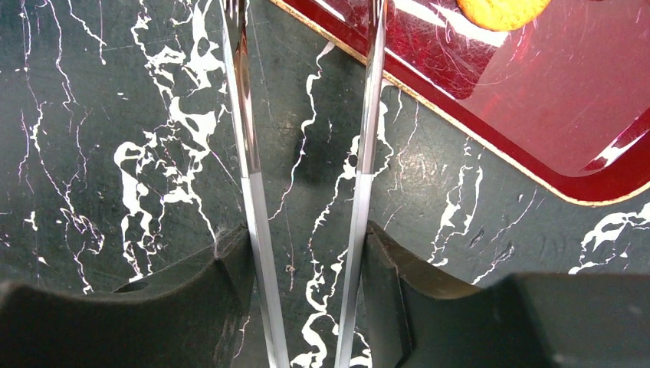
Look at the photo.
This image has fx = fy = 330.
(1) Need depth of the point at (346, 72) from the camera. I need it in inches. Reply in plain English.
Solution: Along the camera's viewing axis, the point at (346, 72) is 6.7 inches out.
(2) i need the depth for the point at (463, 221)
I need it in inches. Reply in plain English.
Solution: From the lens, the point at (463, 221) is about 7.9 inches away.
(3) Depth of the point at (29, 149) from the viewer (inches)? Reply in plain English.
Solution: The depth of the point at (29, 149) is 8.1 inches.
